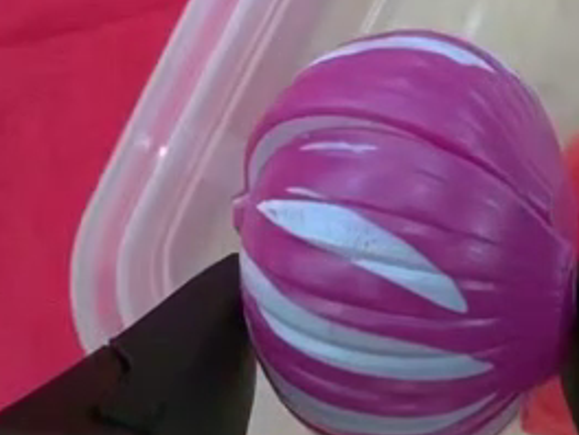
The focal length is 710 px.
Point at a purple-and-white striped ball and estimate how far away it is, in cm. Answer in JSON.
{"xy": [404, 212], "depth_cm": 7.3}
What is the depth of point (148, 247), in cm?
15.2
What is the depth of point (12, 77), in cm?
15.3
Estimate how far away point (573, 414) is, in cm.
9.8
